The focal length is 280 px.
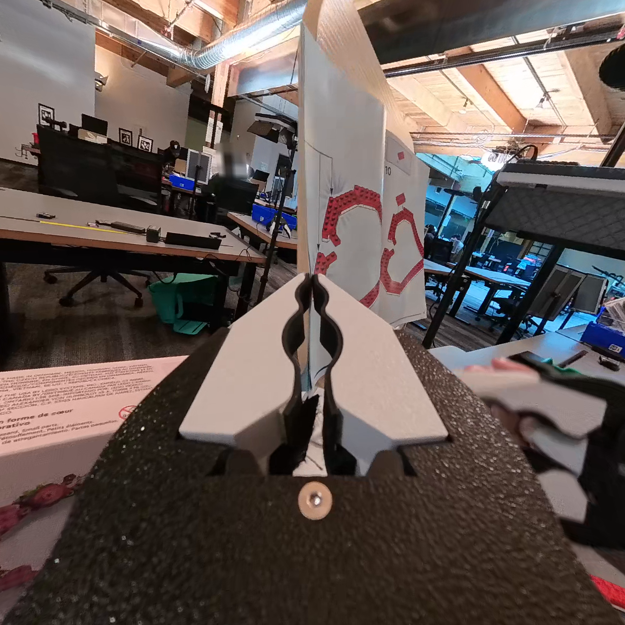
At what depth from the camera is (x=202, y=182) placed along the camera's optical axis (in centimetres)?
309.9

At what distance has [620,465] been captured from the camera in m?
0.166

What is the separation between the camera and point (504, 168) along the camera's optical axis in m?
0.503

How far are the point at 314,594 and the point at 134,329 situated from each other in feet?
6.921

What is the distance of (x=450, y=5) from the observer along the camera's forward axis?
2088 millimetres

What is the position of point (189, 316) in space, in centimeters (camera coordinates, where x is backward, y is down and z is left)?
(-202.6, 2.1, 88.9)

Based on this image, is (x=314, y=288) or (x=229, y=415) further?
(x=314, y=288)

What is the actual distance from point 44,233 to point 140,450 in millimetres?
1376

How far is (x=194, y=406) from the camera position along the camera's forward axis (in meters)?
0.071

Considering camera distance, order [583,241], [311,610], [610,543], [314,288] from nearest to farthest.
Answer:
1. [311,610]
2. [314,288]
3. [610,543]
4. [583,241]

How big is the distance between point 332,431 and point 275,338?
33 millimetres

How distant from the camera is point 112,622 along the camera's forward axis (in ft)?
0.127

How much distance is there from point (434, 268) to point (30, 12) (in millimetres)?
7607

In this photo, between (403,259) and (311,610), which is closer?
(311,610)

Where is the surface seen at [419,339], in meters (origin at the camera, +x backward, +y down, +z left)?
(-2.823, 0.256, -1.056)

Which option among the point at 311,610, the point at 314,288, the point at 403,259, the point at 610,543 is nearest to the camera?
the point at 311,610

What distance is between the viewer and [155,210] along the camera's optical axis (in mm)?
2133

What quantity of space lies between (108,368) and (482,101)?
244.22 inches

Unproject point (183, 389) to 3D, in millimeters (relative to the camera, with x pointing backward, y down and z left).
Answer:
(-75, 20, 34)

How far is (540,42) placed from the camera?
278.4 centimetres

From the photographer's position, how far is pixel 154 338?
5.897 feet

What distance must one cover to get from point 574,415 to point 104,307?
236.8 cm

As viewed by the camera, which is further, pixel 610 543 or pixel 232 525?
pixel 610 543
